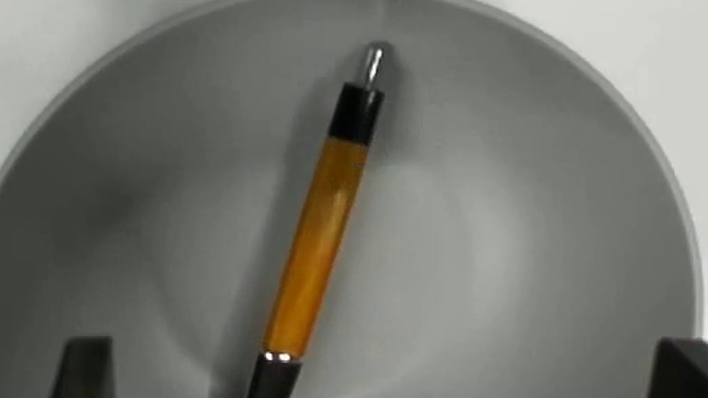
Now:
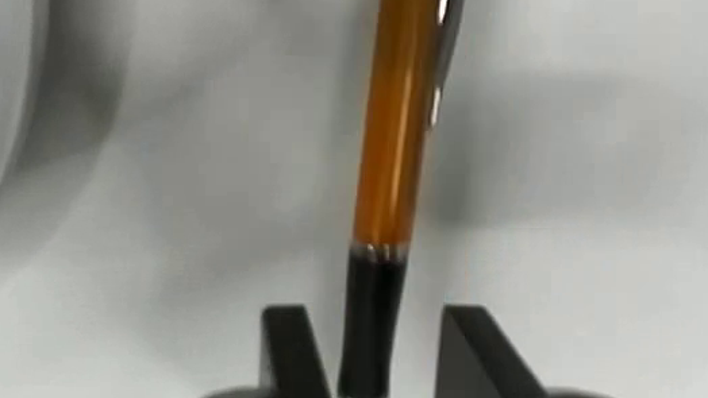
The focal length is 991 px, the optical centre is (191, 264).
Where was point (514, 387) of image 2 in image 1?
on the gripper
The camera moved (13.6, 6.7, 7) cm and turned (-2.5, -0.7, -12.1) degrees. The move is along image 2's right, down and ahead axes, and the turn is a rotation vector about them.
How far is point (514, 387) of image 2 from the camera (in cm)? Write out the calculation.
Same point in image 1: it moves with the camera, so can't triangulate
Estimated depth: about 13.6 cm
